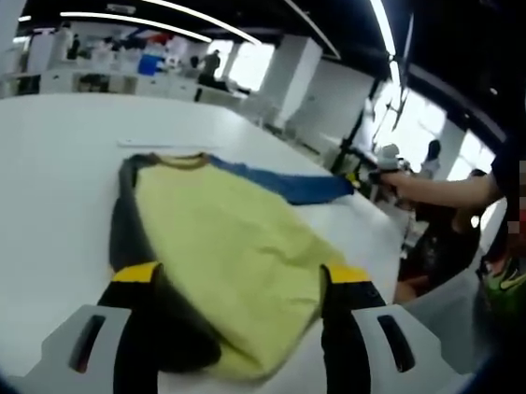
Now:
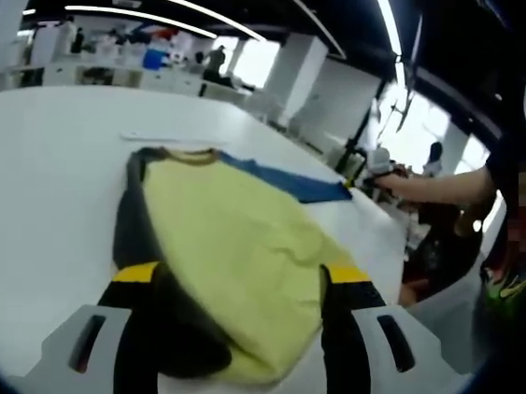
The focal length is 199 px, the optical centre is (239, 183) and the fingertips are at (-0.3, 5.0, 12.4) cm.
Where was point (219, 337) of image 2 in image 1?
[210, 335]
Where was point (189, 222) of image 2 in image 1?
[179, 225]
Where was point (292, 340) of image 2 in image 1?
[283, 337]
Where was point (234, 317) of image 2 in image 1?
[226, 316]
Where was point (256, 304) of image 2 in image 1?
[246, 304]
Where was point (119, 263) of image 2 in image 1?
[115, 265]
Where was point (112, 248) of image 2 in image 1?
[108, 251]
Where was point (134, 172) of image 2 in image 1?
[126, 178]
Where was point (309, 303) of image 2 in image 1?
[301, 301]
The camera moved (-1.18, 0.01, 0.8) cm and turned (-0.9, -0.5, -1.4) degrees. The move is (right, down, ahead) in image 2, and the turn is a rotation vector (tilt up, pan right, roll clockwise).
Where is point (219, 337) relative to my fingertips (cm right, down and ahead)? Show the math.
Same point in image 1: (210, 335)
Lens distortion: too large to triangulate
Depth by eye ≈ 12.6 cm
Right of the camera ≈ -1.6 cm
Down from the camera ≈ 12.7 cm
From the fingertips = (right, down, depth) − fingertips = (-1.6, 12.7, 12.6) − (-0.3, 5.0, 12.4) = (-1.3, 7.7, 0.2) cm
Is that point where the fingertips would close? no
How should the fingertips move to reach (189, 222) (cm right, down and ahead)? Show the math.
Same point in image 1: (179, 225)
Lens distortion: small
Without the rotation = (179, 225) rotated by (0.9, 0.5, 1.4) degrees = (180, 220)
Shift in x = 180 − 189 = -9 px, too small to triangulate
Depth by eye ≈ 23.5 cm
Right of the camera ≈ -6.1 cm
Down from the camera ≈ 4.8 cm
From the fingertips = (right, down, depth) − fingertips = (-6.1, 4.8, 23.5) − (-0.3, 5.0, 12.4) = (-5.8, -0.2, 11.1) cm
Is that point where the fingertips would close? no
